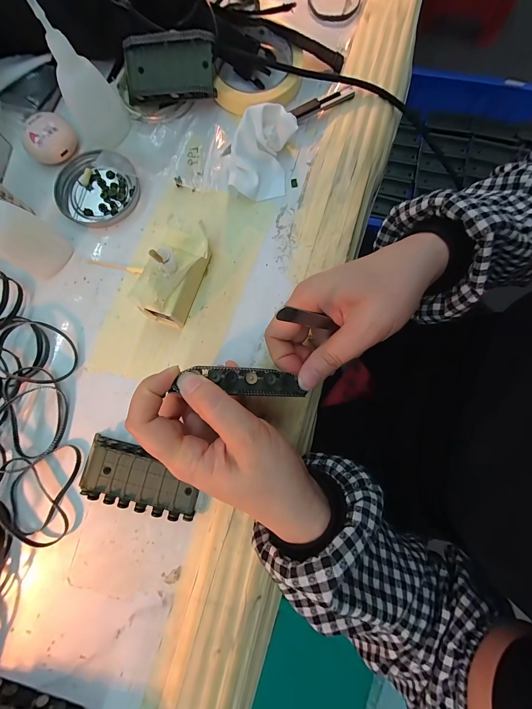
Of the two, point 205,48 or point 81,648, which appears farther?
point 205,48

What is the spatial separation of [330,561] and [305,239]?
24.7cm

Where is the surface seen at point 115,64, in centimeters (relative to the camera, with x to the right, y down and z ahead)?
(-16.1, -31.1, 30.4)

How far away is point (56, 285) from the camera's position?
0.264 meters

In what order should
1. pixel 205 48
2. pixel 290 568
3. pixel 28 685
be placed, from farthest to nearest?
pixel 205 48
pixel 28 685
pixel 290 568

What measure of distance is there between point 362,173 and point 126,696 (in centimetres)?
47.5

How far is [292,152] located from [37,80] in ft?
0.943

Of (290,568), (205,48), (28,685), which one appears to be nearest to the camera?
(290,568)

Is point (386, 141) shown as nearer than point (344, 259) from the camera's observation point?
No

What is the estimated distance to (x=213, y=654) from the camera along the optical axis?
20.2 cm

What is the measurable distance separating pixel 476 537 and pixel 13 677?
0.382m

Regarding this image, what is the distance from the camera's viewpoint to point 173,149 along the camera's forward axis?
27.1 centimetres

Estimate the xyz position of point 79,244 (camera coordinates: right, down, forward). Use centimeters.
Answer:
(-17.9, -10.6, 27.2)

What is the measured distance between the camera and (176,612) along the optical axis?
21.5cm

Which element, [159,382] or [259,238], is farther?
[259,238]

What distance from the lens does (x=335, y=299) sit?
18.0cm

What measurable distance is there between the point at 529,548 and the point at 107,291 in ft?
1.388

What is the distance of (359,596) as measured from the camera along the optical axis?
0.559 ft

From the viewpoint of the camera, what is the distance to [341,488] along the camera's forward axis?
0.670 feet

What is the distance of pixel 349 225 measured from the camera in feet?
0.869

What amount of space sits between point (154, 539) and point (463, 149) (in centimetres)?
86.0

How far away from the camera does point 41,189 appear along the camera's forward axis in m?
0.283

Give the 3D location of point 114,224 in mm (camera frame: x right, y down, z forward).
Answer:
(-147, -126, 275)
